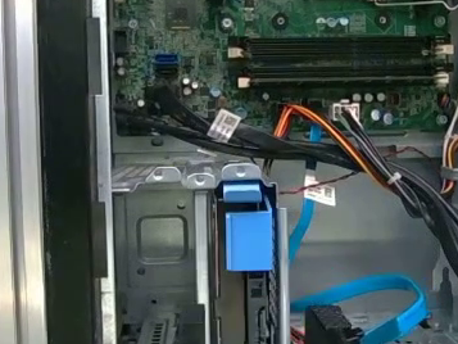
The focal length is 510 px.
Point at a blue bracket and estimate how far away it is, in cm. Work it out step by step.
Position in the image: (249, 216)
Edges: (247, 181), (251, 271)
Apparent size = √((251 - 247)² + (271 - 181)²) = 90 px
Actual size ≈ 4.0 cm
Distance from the camera = focal length × actual size / apparent size = 510 × 4.0 / 90 = 22.7 cm
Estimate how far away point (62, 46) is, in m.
0.20
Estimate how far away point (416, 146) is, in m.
0.38
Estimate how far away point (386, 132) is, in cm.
37.5
